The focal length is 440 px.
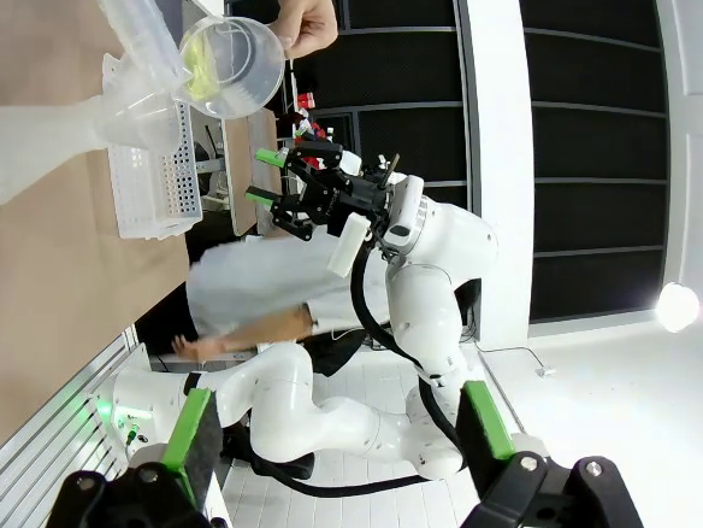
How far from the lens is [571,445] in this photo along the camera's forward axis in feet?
9.331

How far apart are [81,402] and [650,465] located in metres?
3.362

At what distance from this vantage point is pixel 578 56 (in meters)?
3.976

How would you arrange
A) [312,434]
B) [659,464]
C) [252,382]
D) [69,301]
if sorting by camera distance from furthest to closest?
[659,464] → [252,382] → [312,434] → [69,301]

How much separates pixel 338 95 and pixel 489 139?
1.608 metres

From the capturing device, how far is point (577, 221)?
14.622 feet

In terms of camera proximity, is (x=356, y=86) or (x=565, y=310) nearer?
(x=356, y=86)

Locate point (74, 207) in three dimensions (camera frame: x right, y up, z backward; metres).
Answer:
(-0.369, 0.077, -0.496)

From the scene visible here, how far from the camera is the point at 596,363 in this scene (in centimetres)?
384.6

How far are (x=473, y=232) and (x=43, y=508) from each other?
0.781m

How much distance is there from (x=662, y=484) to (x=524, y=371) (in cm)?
194.2

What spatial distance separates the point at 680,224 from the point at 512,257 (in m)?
2.381

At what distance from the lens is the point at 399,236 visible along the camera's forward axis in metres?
0.529

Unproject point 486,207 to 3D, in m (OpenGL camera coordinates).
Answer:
(1.394, 0.579, -4.316)

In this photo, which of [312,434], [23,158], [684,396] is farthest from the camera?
[684,396]

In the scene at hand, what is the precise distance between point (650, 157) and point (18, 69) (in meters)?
5.668

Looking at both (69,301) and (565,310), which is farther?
(565,310)

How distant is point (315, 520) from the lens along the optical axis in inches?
90.01

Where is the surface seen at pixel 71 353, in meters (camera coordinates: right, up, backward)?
(-0.356, -0.112, -0.466)

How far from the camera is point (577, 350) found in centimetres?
416.5

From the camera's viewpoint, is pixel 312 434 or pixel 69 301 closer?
pixel 69 301

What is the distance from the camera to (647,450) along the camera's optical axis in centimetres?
251.3

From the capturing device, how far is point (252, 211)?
78.36 inches
